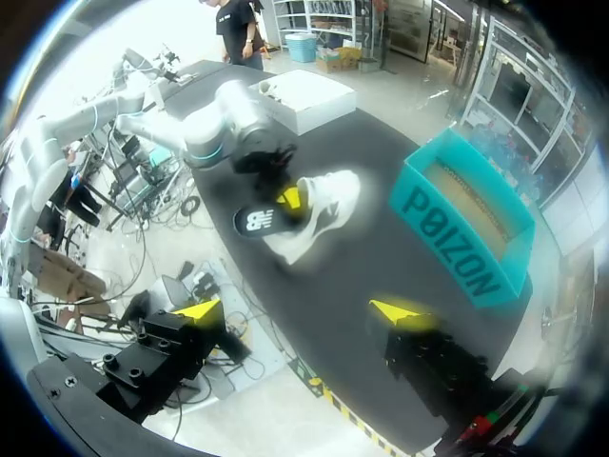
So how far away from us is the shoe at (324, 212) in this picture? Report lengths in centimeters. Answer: 41.8cm
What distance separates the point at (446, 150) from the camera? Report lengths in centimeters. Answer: 47.3cm
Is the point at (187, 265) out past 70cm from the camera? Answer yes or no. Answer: Yes
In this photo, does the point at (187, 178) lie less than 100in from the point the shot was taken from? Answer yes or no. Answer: Yes
